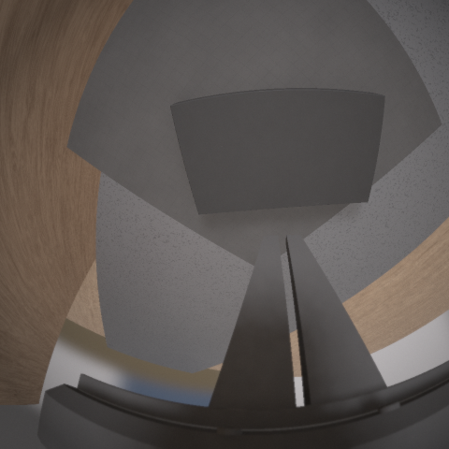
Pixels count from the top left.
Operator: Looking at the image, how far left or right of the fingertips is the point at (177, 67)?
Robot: left by 3.6 inches
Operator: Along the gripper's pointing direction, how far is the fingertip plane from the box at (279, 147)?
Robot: 5.5 inches
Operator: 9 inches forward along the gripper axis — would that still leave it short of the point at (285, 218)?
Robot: no
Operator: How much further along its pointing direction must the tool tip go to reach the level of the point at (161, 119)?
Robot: 6.5 inches
